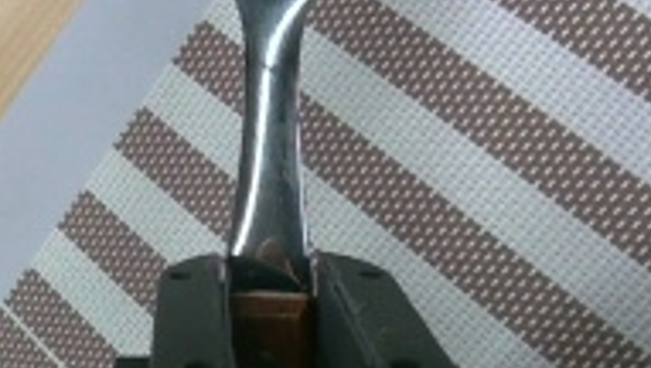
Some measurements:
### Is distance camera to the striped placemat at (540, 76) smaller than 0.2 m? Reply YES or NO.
YES.

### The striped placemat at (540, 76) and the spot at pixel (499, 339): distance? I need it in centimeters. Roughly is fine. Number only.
5

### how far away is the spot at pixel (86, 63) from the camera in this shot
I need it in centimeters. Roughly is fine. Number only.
17

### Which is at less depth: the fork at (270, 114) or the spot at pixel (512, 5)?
fork at (270, 114)

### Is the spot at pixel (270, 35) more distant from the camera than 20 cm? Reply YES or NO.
NO.

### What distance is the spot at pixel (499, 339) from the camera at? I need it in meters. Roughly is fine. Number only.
0.14

